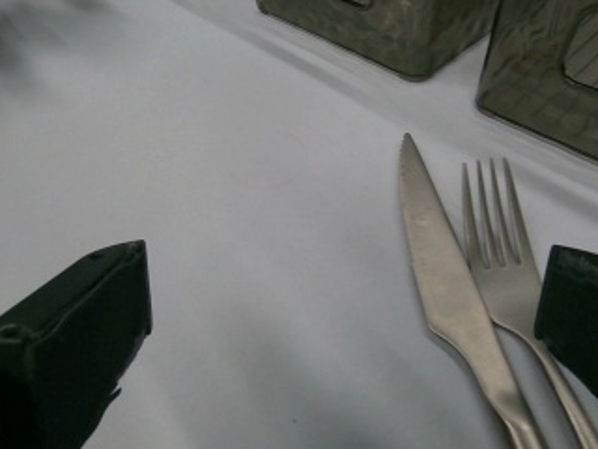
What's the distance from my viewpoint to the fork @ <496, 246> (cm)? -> 15.5 cm.
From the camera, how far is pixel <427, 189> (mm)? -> 172 mm.
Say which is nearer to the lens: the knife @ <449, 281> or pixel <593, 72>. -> The knife @ <449, 281>.
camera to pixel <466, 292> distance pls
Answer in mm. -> 143 mm.
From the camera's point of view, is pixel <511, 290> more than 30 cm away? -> No.
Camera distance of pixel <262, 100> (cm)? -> 22.9 cm.
